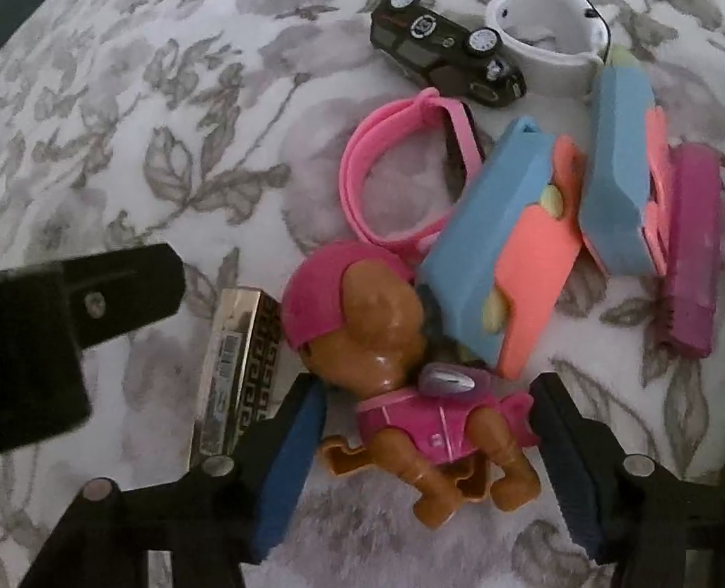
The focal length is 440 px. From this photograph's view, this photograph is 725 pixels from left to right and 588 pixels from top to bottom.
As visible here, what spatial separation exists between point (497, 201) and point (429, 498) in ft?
0.245

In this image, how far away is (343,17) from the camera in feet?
0.638

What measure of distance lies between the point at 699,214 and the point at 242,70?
0.214 m

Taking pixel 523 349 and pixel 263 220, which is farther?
pixel 263 220

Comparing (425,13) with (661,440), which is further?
(425,13)

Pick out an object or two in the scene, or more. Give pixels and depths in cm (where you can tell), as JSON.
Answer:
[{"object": "pink watch band", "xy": [394, 173]}, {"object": "purple comb", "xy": [691, 250], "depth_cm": 10.9}, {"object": "white ring", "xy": [550, 42]}, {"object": "black toy car", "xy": [444, 49], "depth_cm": 13.6}]

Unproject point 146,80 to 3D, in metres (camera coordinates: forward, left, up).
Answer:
(0.218, 0.136, 0.124)

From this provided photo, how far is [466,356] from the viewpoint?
10.1cm

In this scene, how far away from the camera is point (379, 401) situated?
0.101 m

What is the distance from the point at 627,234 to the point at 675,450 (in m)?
0.069

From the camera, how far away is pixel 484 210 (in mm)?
104

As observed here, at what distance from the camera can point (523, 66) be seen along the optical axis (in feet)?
0.447

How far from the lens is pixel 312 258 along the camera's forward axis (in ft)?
0.351

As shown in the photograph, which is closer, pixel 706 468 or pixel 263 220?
pixel 706 468

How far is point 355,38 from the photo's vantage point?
186 mm

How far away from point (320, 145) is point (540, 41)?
111 mm

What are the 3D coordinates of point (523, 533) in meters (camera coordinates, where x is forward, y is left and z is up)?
(0.105, -0.043, -0.069)

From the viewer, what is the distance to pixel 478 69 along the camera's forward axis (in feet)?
0.430
